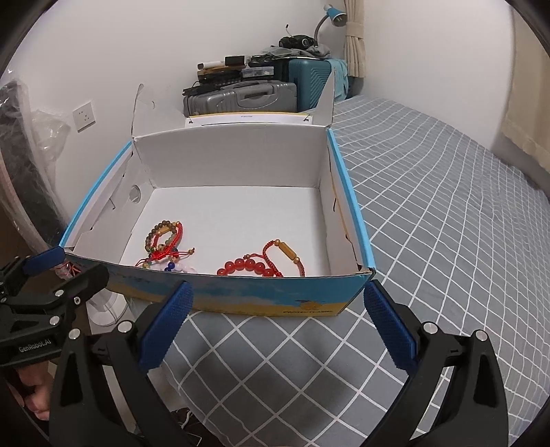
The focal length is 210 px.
Question: Can you estimate how far the surface at (x=143, y=116) is from the surface at (x=197, y=364)?
(A) 16.5 inches
(B) 8.6 inches
Answer: (A) 16.5 inches

Question: Please estimate how far the surface at (x=452, y=245) lies from the surface at (x=252, y=373).
(A) 15.3 inches
(B) 8.4 inches
(C) 27.8 inches
(D) 50.7 inches
Answer: (A) 15.3 inches

Question: What's the depth of the surface at (x=143, y=116) in this frame?
(A) 7.9 inches
(B) 18.4 inches
(C) 28.0 inches
(D) 12.1 inches
Answer: (D) 12.1 inches

